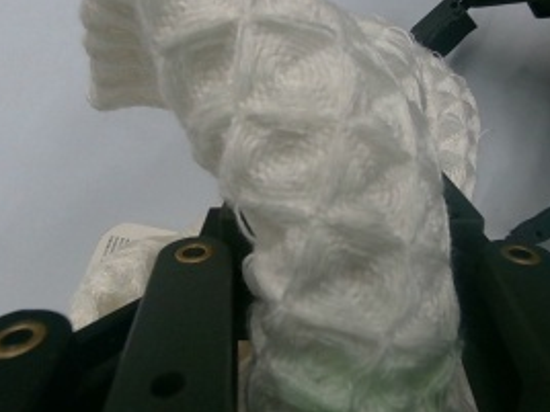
The point at (308,249) is at a depth of 66 millimeters.
The scene depth at the point at (234,109) is 69 millimeters.
Between the point at (536,236) and the point at (228,234), the one lying at greater depth is the point at (536,236).
